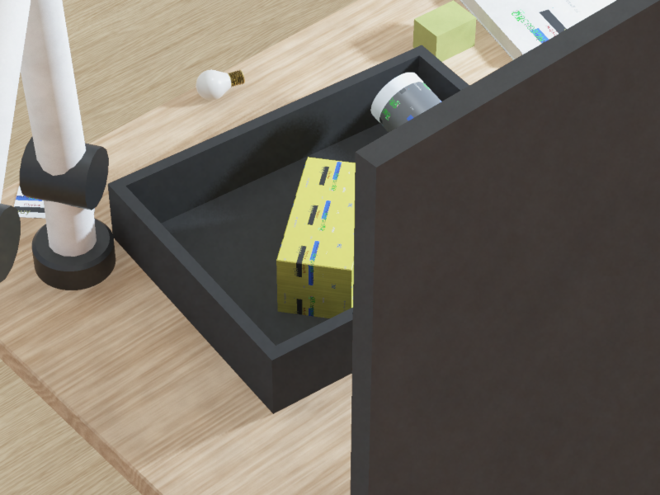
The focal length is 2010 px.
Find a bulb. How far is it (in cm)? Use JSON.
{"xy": [217, 83], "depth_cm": 223.3}
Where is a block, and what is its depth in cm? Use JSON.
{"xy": [445, 30], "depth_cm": 228.2}
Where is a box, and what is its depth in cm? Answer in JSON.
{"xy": [319, 242], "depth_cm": 197.8}
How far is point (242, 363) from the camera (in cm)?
193.0
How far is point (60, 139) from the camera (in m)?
1.909
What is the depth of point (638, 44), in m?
1.410
